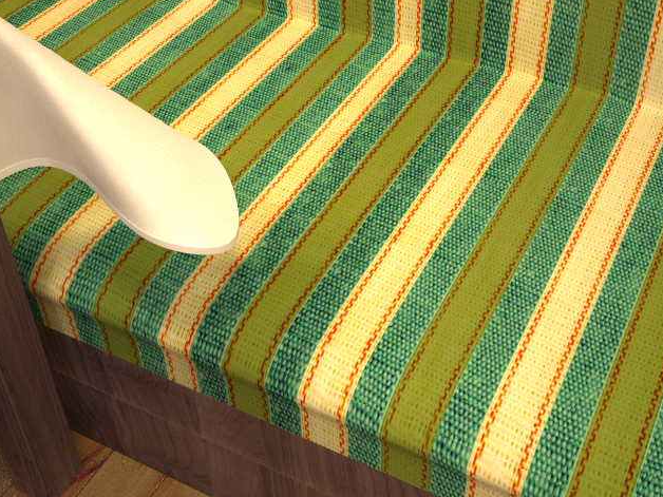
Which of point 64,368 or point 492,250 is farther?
point 64,368

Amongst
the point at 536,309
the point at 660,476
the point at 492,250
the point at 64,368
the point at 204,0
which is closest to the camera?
the point at 660,476

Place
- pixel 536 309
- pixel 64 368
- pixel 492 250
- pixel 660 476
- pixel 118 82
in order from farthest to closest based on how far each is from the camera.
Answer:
1. pixel 118 82
2. pixel 64 368
3. pixel 492 250
4. pixel 536 309
5. pixel 660 476

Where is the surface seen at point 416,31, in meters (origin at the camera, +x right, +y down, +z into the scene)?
(0.13, -0.33, 1.42)

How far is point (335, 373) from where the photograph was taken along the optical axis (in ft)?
3.29

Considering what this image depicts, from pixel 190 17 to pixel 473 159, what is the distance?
1.91 feet

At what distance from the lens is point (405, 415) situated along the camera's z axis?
97cm

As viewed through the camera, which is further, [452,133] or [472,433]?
[452,133]

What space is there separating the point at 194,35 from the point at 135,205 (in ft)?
2.13

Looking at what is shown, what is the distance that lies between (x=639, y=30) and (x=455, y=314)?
1.67 feet

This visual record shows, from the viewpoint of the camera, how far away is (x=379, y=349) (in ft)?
3.31

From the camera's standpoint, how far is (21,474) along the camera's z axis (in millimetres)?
1249

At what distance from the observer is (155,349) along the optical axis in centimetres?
110

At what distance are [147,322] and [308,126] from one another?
382 mm

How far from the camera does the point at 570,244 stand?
3.65ft

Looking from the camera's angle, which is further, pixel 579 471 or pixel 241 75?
pixel 241 75

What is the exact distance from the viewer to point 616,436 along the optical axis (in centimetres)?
92

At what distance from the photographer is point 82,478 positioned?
1.30m

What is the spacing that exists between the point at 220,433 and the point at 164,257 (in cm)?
23

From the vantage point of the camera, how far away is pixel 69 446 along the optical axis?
1264mm

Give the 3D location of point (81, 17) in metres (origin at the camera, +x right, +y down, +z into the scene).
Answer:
(-0.42, -0.39, 1.54)

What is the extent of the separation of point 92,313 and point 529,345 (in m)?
0.50

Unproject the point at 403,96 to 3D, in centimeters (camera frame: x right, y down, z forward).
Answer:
(11, -22, 135)
